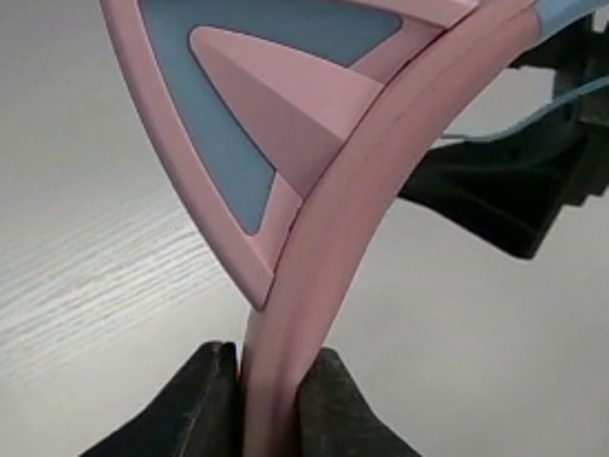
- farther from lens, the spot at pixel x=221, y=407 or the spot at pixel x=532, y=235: the spot at pixel x=532, y=235
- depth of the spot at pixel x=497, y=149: 34.4cm
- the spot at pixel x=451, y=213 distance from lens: 38.5cm
